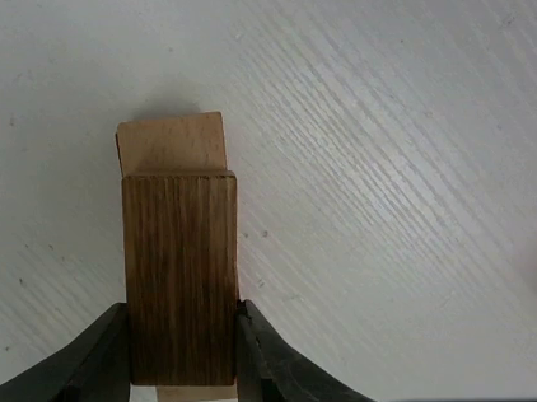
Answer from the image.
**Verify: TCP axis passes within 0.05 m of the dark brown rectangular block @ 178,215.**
Yes

